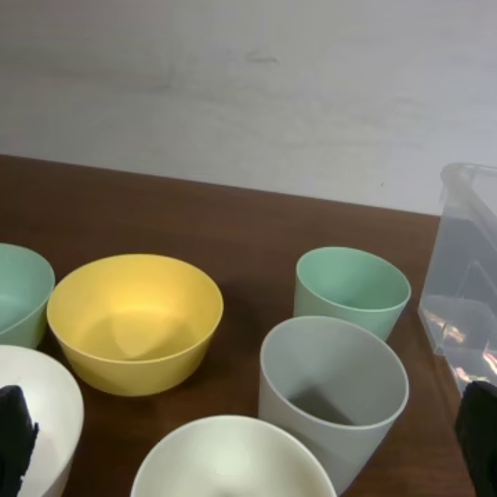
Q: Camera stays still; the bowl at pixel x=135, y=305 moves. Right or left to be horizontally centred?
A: right
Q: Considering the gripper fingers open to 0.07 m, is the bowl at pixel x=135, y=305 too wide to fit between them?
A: yes
